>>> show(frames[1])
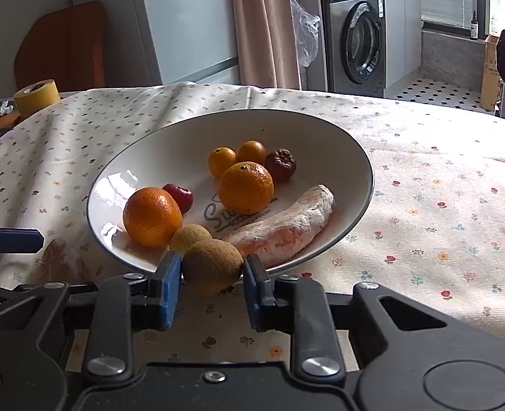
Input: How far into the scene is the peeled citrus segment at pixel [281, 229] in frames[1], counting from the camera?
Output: ~21.6 cm
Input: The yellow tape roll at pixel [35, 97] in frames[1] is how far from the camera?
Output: ~50.7 cm
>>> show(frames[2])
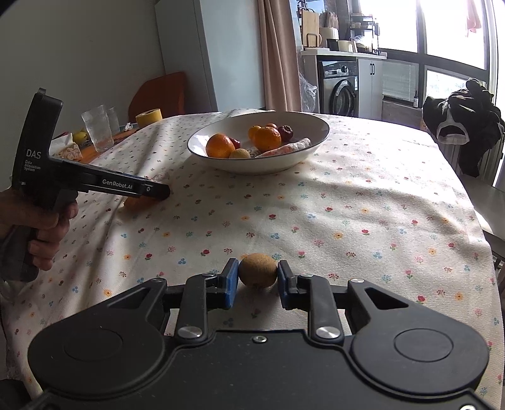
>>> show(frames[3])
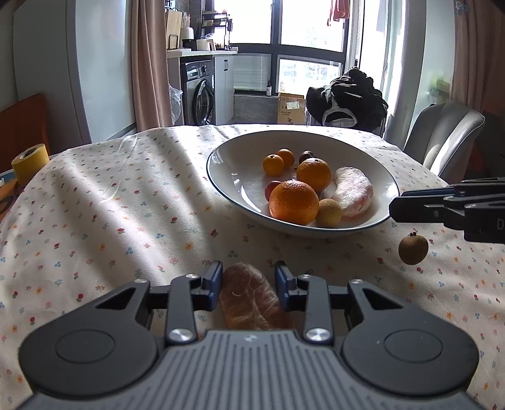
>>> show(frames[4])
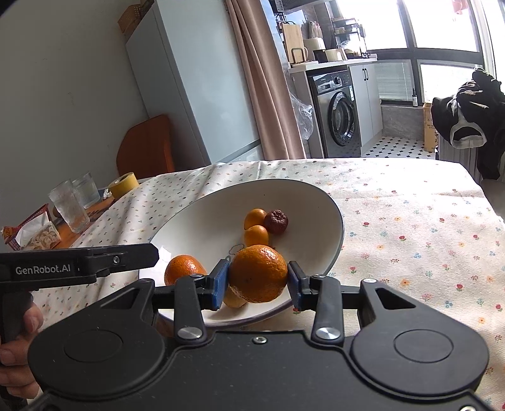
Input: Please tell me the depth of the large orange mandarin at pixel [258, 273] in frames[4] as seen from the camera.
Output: ~11.8 cm
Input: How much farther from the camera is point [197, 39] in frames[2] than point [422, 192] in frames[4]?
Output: 66.1 cm
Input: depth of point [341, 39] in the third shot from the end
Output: ~211.8 cm
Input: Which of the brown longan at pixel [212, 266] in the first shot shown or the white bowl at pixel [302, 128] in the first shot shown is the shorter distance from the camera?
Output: the brown longan
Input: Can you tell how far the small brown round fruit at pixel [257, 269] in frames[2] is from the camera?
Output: ~13.1 cm
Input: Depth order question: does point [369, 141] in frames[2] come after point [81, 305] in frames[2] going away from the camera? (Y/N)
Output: Y
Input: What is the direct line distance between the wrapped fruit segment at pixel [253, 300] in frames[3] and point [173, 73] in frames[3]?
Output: ~156.5 cm
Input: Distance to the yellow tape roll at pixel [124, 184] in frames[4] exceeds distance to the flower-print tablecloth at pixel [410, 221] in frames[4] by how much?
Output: ~30.8 cm
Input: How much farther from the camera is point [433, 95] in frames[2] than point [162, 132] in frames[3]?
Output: 144.8 cm
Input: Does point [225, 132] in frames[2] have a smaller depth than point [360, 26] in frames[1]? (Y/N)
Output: Y
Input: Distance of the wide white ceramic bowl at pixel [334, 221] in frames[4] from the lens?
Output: ~20.3 cm
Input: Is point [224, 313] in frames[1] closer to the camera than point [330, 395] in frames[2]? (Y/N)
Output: N
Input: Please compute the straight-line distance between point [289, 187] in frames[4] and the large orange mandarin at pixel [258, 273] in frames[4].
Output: ~17.3 cm
